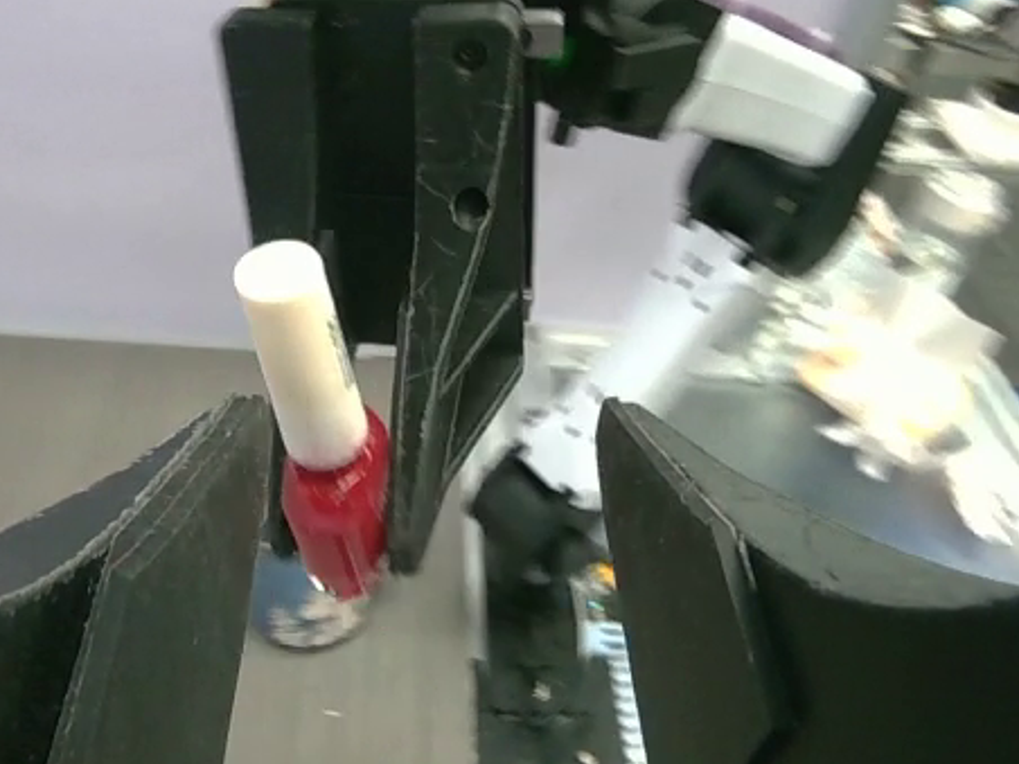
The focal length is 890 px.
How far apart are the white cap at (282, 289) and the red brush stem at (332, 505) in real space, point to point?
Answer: Around 5 cm, point to point.
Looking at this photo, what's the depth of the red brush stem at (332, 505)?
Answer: Estimated at 18 cm.
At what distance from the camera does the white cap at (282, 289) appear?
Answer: 15 cm or so.
